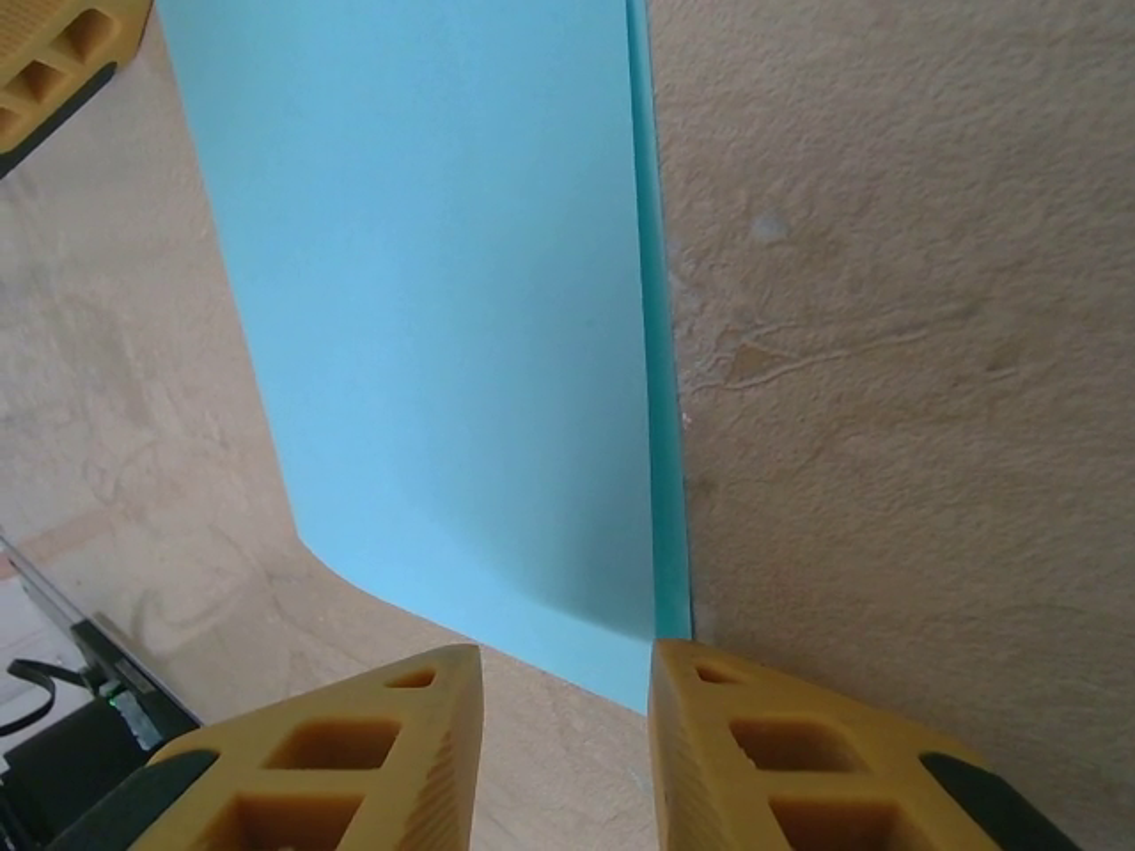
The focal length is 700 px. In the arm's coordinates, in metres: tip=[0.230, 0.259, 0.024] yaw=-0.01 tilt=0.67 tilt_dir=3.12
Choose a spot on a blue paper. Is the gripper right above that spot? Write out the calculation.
Blue paper: pixel (431, 169)
Where the gripper would land: (627, 616)
Offset right in the image ≈ -0.033 m
Offset up in the image ≈ 0.061 m
Image right, in the arm's axes = (cos(yaw), sin(yaw)) = (cos(-0.01), sin(-0.01)) = (1.000, -0.010)
Image up, in the arm's axes = (-sin(yaw), cos(yaw)) = (0.010, 1.000)
Move = offset right × image right + offset up × image up = -0.033 × (1.000, -0.010) + 0.061 × (0.010, 1.000) = (-0.032, 0.061) m
New position = tip + move = (0.230, 0.259) + (-0.032, 0.061) = (0.198, 0.320) m
Distance to move = √((-0.032)² + 0.061²) = 0.069 m
Lined up (within 0.02 m)? 0.069 ≥ 0.02, so no
